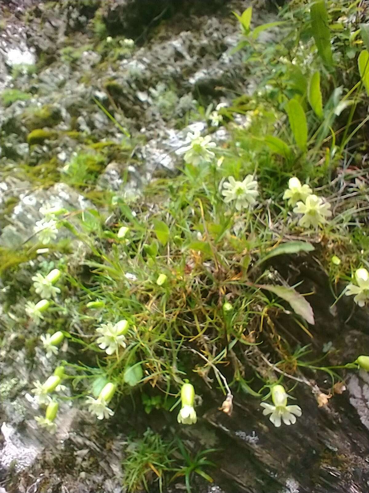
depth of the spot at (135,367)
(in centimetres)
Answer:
Roughly 37.8 centimetres.
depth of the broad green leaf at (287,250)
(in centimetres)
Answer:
Roughly 36.7 centimetres.
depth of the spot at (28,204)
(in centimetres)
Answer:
Roughly 47.3 centimetres.
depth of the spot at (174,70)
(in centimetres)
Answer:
Roughly 53.4 centimetres.
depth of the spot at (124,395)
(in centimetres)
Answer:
Roughly 40.1 centimetres.
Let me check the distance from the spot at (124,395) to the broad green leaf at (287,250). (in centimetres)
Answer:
Roughly 15.8 centimetres.
